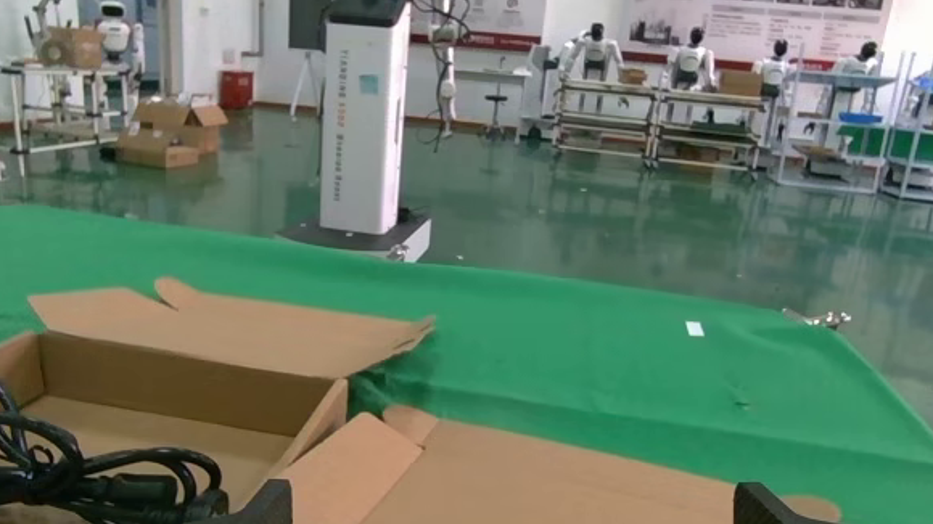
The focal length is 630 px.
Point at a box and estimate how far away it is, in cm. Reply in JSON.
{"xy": [735, 82], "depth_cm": 585.4}
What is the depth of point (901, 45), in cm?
582.6
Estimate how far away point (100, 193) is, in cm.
394.1
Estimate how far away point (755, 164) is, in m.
5.904
